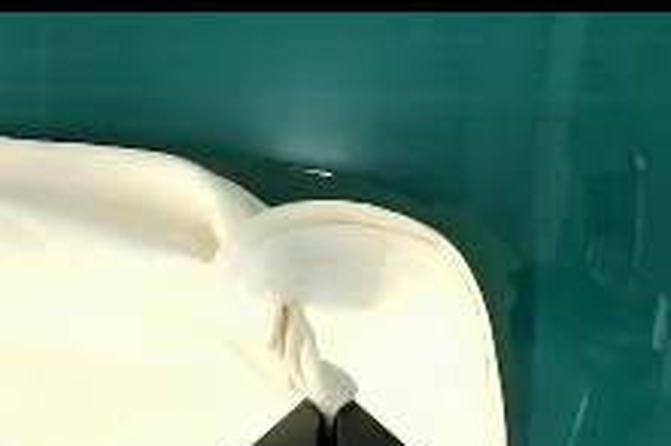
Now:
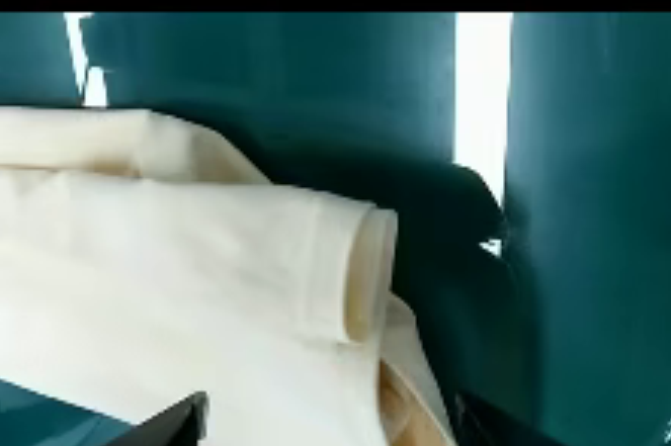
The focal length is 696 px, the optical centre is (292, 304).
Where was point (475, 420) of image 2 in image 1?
on the gripper
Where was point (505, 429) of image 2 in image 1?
on the gripper
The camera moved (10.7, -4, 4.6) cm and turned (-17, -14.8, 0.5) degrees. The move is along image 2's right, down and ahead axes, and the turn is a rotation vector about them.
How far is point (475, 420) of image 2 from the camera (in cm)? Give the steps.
Same point in image 1: it moves with the camera, so can't triangulate
Depth by eye ≈ 14.7 cm
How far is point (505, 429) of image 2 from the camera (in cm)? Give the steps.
Same point in image 1: it moves with the camera, so can't triangulate
Depth by eye ≈ 14.0 cm
